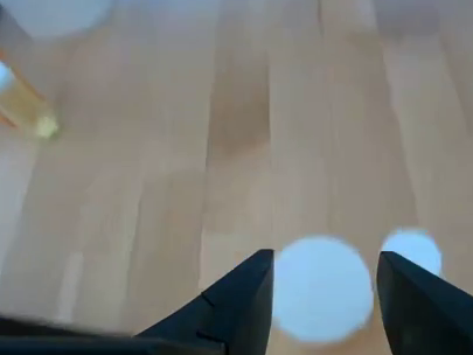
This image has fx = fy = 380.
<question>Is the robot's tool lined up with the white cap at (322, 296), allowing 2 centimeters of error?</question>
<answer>no</answer>
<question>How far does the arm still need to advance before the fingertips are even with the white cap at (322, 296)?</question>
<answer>About 1.4 inches, forward only.</answer>
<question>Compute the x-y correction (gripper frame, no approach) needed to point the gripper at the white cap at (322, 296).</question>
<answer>Go 0.1 inches to the right and 1.3 inches down.</answer>
